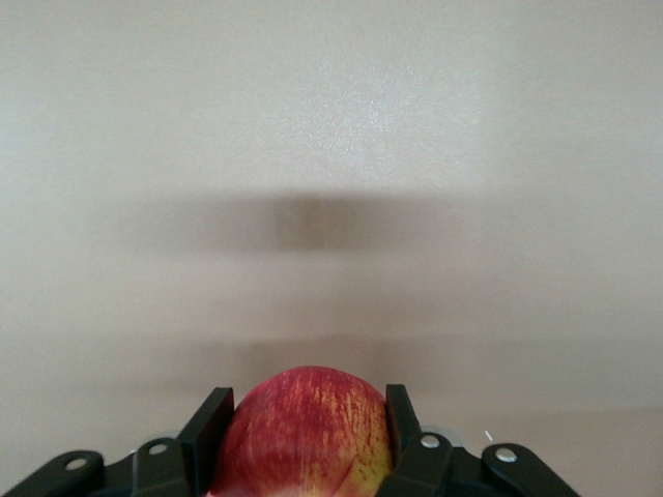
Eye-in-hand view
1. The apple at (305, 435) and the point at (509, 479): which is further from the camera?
the apple at (305, 435)
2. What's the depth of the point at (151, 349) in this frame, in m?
0.216 metres
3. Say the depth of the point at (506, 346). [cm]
21.6 centimetres
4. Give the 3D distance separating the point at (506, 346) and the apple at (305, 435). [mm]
141 millimetres
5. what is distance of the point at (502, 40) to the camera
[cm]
18.4 centimetres
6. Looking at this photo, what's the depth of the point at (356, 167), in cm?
19.6 centimetres
